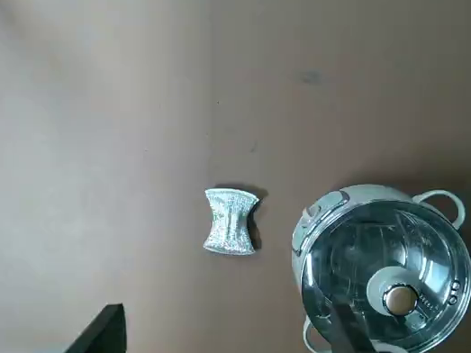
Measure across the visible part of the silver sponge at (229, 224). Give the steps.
Actual size ≈ 11.6 cm
Endpoints: (227, 253), (232, 189)
Size in the image = √((232 − 227)² + (253 − 189)²) = 64 px
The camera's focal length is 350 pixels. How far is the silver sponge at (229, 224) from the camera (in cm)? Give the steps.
Depth = focal length × actual size / size in the image = 350 × 11.6 / 64 = 63.4 cm
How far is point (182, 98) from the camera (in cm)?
60.1
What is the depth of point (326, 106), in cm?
58.8
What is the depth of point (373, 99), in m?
0.581
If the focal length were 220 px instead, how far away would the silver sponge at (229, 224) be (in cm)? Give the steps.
Depth = focal length × actual size / size in the image = 220 × 11.6 / 64 = 39.9 cm
